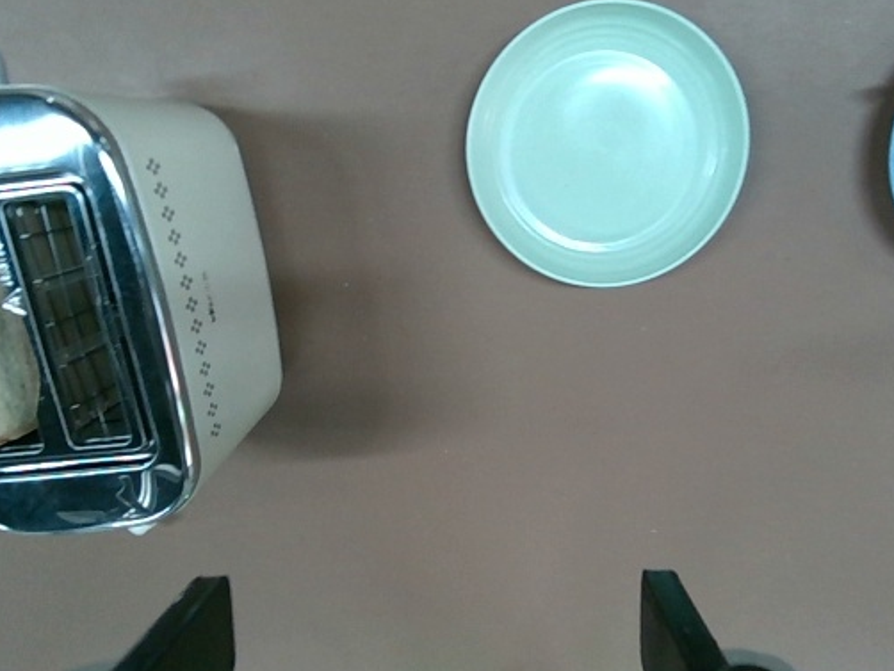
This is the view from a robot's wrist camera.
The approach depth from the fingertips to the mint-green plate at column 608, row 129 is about 351 mm.
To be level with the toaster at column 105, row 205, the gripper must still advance 195 mm.
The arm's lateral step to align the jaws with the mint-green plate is 99 mm right.
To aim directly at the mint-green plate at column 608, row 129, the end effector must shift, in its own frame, up.
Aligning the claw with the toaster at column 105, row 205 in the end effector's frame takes 183 mm left and 108 mm up.
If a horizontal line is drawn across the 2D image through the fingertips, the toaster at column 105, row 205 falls above it.
